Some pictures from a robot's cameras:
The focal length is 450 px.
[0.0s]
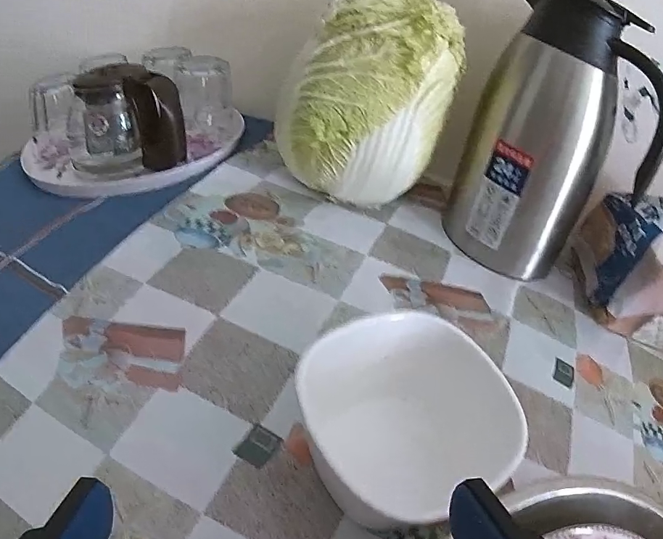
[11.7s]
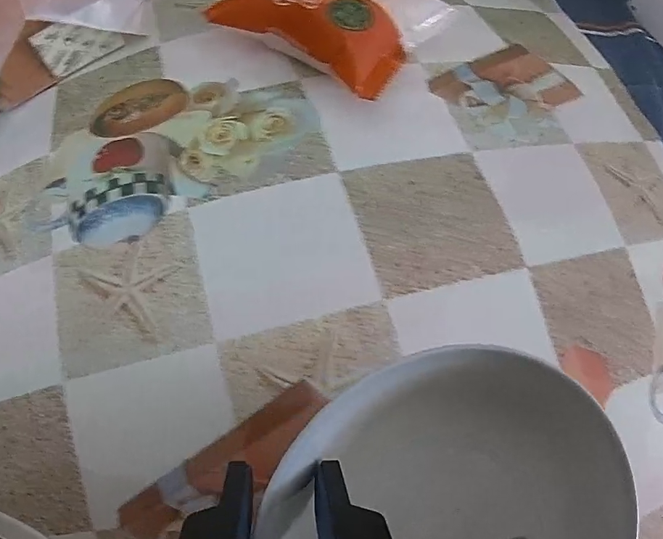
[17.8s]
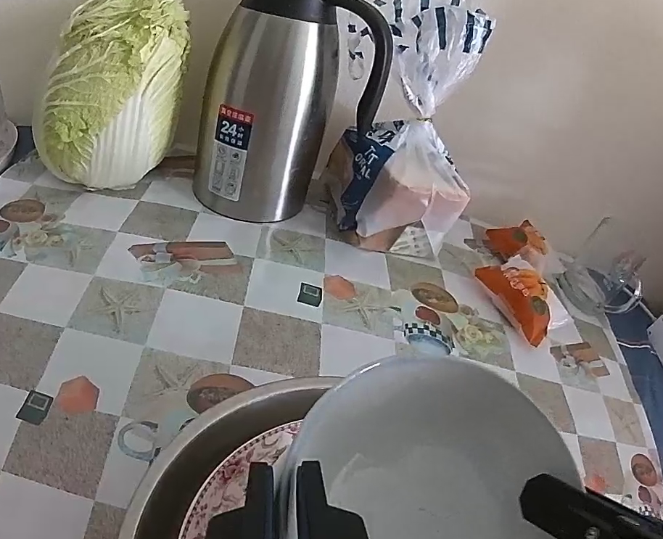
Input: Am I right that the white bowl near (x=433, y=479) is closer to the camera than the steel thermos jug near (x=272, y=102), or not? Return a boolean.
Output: true
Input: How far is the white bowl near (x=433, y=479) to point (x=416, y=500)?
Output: 0.4 in or so.
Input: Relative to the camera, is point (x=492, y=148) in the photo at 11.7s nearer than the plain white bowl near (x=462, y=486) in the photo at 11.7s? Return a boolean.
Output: false
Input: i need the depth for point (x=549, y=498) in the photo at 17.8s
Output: It's about 5.1 in away.
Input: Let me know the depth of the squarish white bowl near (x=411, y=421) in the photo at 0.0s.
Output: The depth is 10.2 in.
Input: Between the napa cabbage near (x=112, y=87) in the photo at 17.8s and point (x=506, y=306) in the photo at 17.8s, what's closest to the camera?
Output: The napa cabbage near (x=112, y=87) in the photo at 17.8s is nearer the lens.
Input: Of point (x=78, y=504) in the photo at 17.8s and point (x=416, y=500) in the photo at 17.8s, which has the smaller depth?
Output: Point (x=416, y=500) in the photo at 17.8s is closer.
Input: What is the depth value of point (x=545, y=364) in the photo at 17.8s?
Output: Depth: 16.8 in.
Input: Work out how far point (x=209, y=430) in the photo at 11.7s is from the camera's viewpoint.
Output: That's 5.9 in.
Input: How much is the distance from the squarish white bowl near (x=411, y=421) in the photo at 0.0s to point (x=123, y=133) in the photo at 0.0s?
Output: That's roughly 14.8 in.
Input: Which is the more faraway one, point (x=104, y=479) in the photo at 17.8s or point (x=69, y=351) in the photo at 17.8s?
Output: It's point (x=69, y=351) in the photo at 17.8s.
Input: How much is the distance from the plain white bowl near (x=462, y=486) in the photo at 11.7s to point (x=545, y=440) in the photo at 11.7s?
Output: approx 1.2 in
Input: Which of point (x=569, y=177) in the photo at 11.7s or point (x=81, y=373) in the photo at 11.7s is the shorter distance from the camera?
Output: That would be point (x=81, y=373) in the photo at 11.7s.
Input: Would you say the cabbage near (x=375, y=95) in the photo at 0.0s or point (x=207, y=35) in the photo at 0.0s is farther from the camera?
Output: Point (x=207, y=35) in the photo at 0.0s is deeper.
